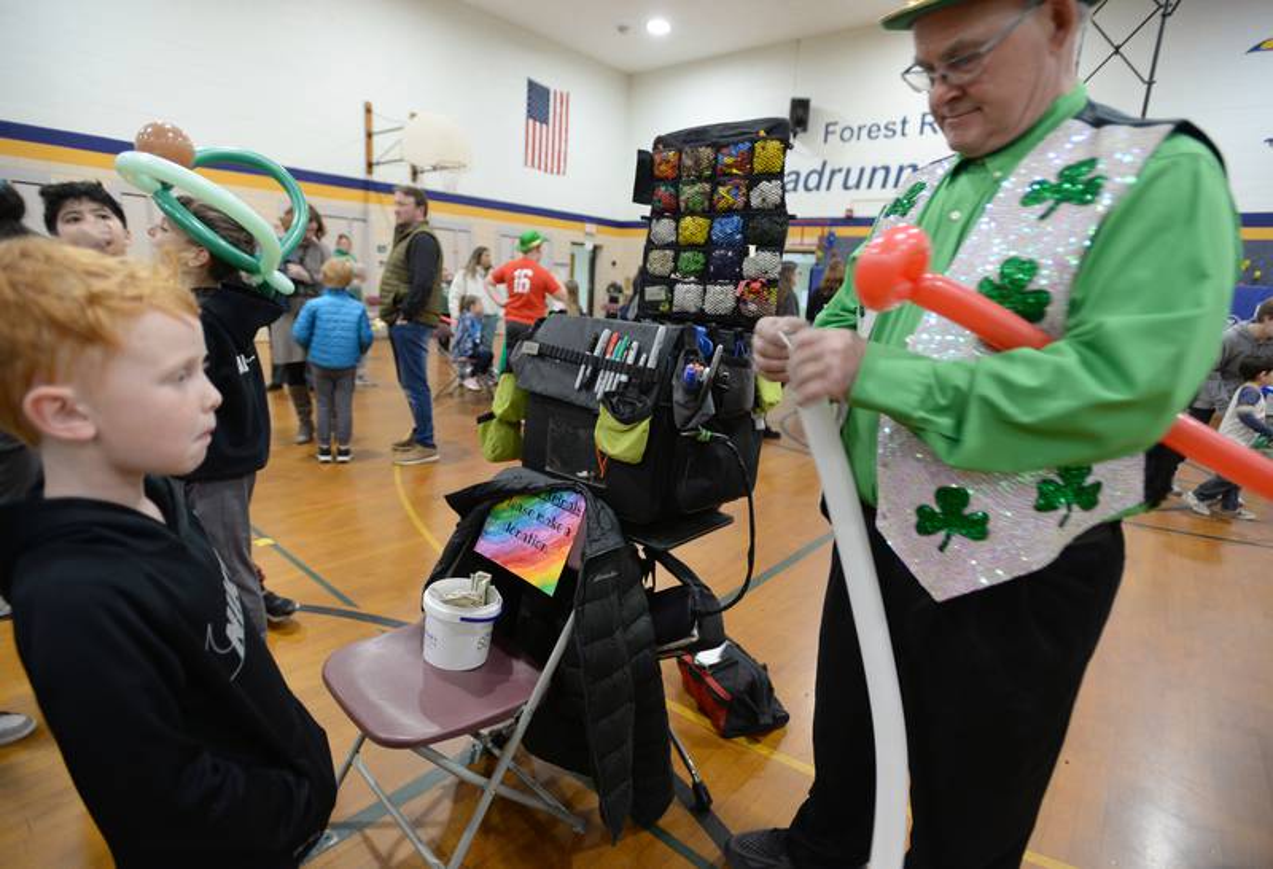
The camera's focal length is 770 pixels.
The real-world width of the green pouch on backpack located at (624, 425) is close to 0.3 ft.
Measured from the camera, the green pouch on backpack located at (624, 425) is 4.8 ft away.
